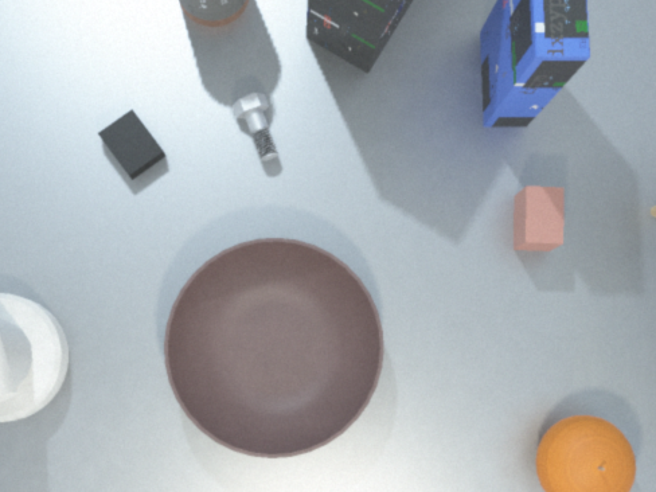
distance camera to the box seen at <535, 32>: 67.3 centimeters
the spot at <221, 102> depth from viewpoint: 84.7 centimeters
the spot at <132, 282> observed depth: 82.3 centimeters
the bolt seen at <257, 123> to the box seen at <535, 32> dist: 25.3 centimeters
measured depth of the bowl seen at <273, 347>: 81.6 centimeters
